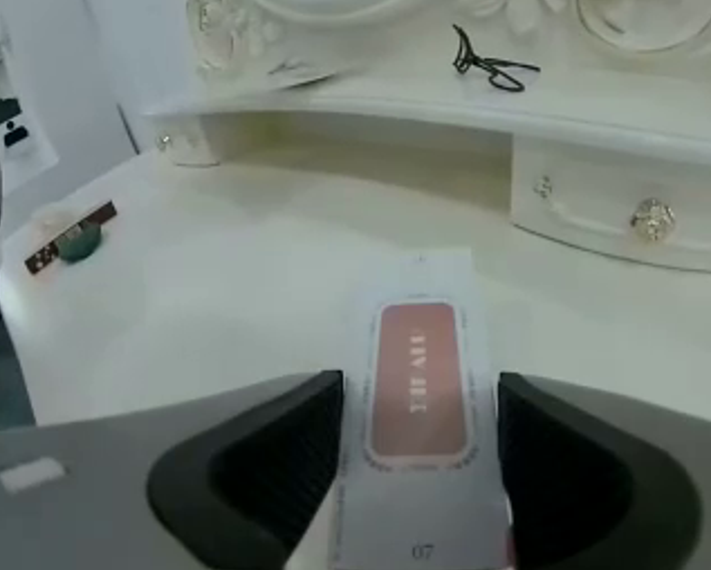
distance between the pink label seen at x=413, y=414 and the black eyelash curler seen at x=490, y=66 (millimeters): 223
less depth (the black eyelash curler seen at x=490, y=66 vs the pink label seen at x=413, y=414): pink label
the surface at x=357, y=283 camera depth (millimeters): 217
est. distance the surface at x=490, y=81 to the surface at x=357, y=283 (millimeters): 158
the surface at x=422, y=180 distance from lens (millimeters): 291
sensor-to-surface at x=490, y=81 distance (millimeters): 180
